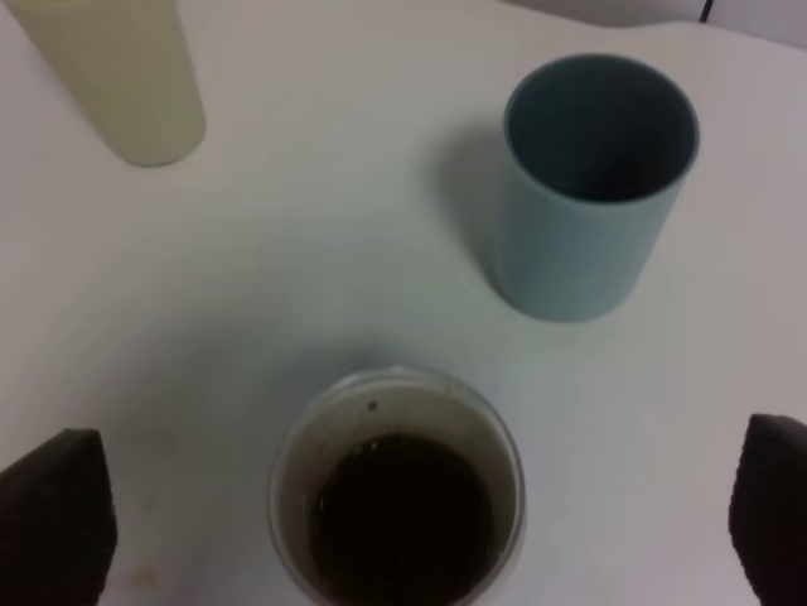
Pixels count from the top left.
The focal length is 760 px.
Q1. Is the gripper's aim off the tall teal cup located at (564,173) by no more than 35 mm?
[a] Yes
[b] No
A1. b

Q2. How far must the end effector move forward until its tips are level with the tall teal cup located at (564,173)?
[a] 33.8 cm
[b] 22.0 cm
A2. b

